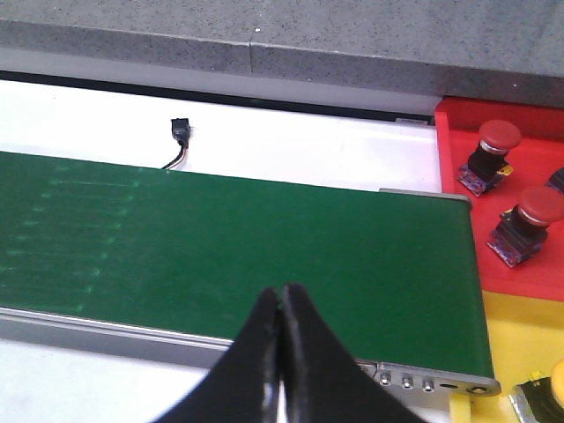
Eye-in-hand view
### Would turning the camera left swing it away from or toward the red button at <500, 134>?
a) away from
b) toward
a

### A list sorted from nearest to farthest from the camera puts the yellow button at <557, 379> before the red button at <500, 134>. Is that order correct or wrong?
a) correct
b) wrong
a

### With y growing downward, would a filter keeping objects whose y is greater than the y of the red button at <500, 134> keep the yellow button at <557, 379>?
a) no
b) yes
b

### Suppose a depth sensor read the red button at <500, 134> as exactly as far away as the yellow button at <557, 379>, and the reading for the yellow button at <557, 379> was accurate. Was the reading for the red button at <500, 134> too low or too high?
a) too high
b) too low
b

